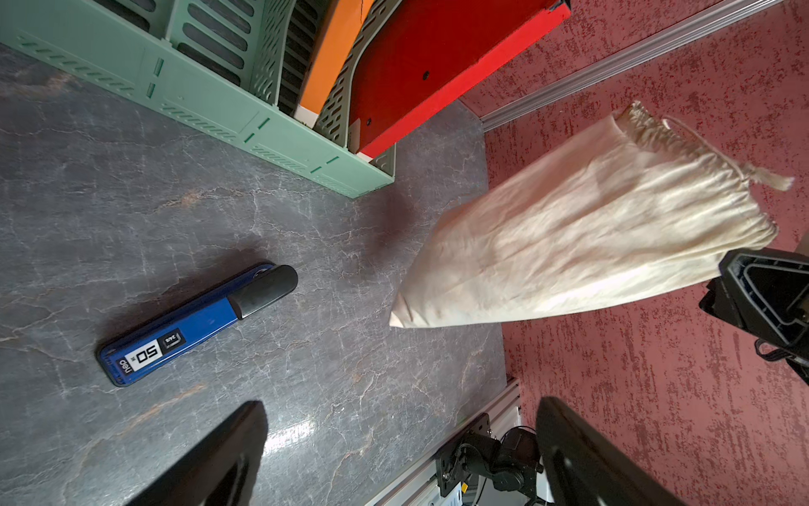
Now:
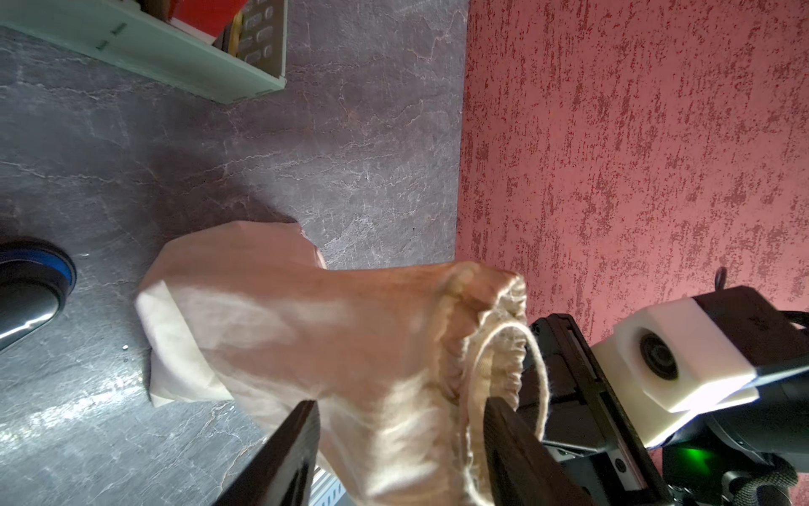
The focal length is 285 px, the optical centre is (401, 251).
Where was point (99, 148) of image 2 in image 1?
[300, 218]
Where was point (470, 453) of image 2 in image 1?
moved
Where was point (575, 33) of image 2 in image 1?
hidden
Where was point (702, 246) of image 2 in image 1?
hidden
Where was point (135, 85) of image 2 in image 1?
[317, 189]
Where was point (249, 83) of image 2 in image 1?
[375, 181]
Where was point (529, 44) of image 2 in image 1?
[533, 155]
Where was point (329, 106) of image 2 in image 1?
[403, 200]
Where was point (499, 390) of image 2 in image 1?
moved
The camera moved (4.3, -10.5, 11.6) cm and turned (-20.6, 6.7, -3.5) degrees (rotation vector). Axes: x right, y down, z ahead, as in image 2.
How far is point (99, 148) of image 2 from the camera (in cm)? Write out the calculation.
In image 1: (300, 218)
Lens distortion: small
Without the rotation = (300, 218) rotated by (20.6, -6.7, 3.5) degrees = (251, 90)
Disparity in x = 251 - 99 = 152 px
Pixels from centre = 251 - 401 = -150 px
Depth = (focal length · move right - pixels from centre · move ahead) / disparity = (285 · 4.3 - (-150) · 11.6) / 152 = (1225.5 - (-1740)) / 152 = 2965.5 / 152 = 19.5 cm
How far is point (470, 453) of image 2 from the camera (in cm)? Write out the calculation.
In image 1: it moved, so can't triangulate
Depth by eye ≈ 9.6 cm
